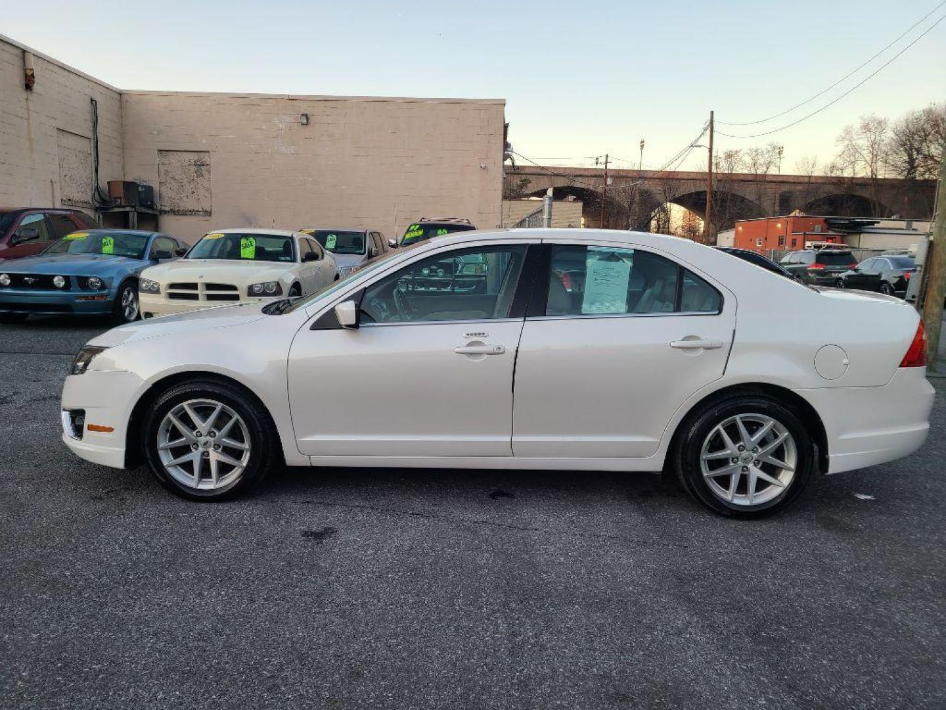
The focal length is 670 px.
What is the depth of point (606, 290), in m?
3.846
